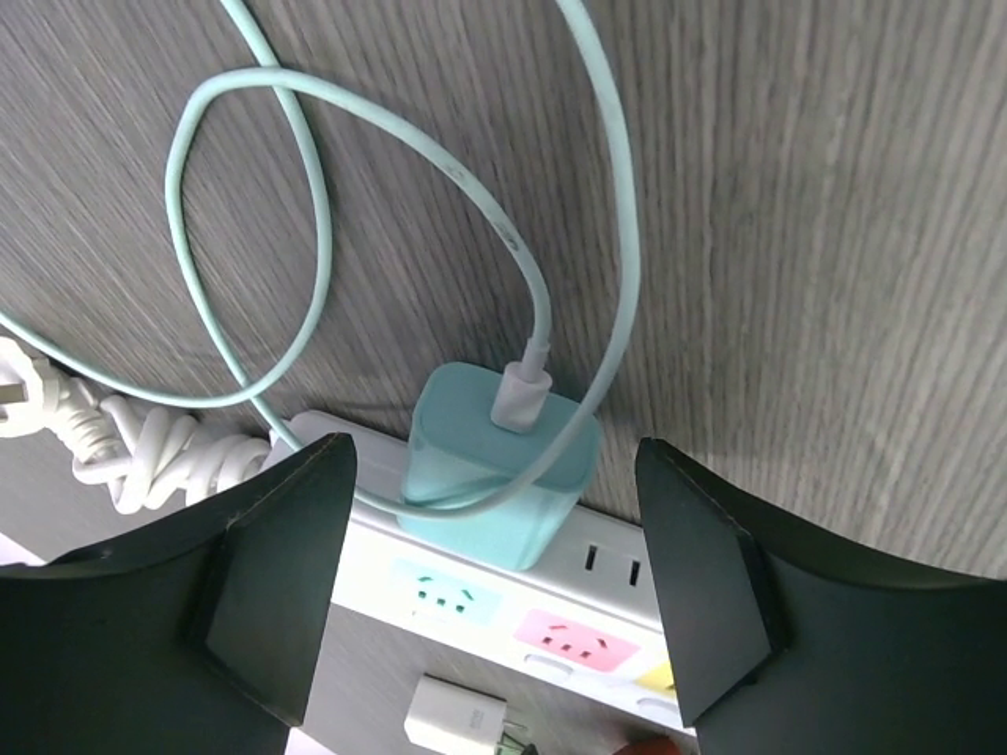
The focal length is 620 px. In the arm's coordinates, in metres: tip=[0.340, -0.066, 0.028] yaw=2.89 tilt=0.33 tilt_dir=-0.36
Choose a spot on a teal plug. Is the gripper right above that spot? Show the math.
Teal plug: at (460, 452)
Spot straight below the gripper: (494, 451)
Gap right in the picture ≈ -0.003 m
Gap up in the picture ≈ 0.014 m
Picture right, in the arm's axes = (cos(yaw), sin(yaw)) = (cos(2.89), sin(2.89)) = (-0.969, 0.249)
Picture up, in the arm's axes = (-sin(yaw), cos(yaw)) = (-0.249, -0.969)
Move = gap right × picture right + gap up × picture up = -0.003 × (-0.969, 0.249) + 0.014 × (-0.249, -0.969) = (-0.001, -0.014) m
Target = tip + move = (0.340, -0.066) + (-0.001, -0.014) = (0.339, -0.080) m
Length of the move = √((-0.001)² + (-0.014)²) = 0.014 m
Lined up (within 0.02 m)? 0.014 < 0.02, so yes
